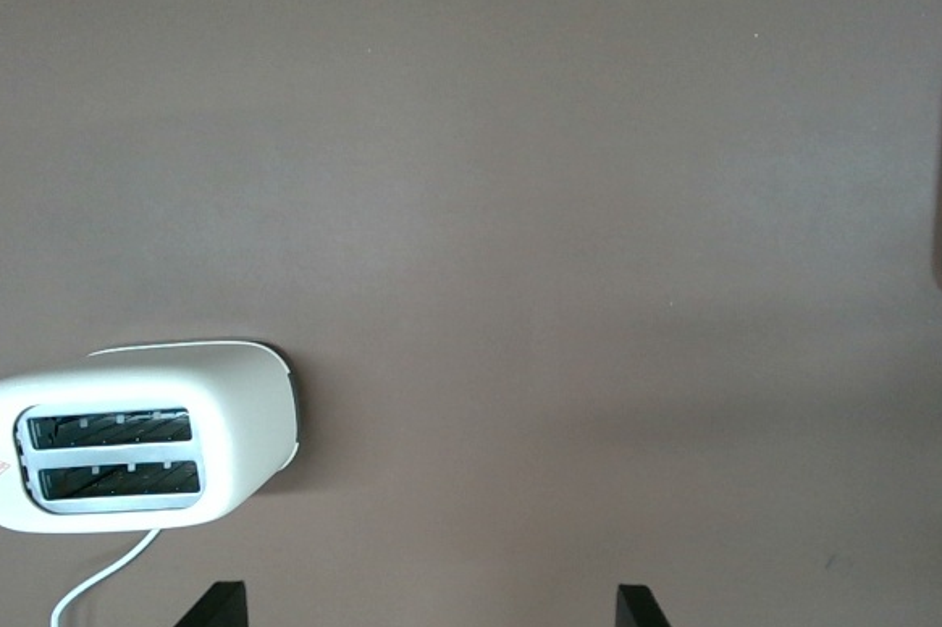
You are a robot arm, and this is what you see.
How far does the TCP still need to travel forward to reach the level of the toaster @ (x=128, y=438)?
approx. 334 millimetres
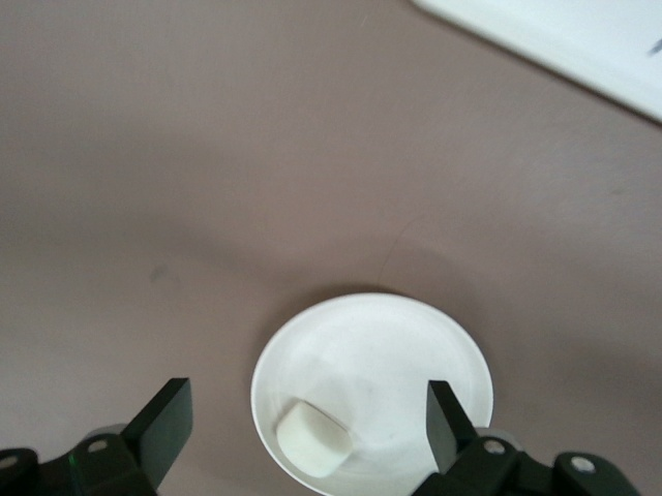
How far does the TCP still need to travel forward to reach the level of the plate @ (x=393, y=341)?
approx. 165 millimetres
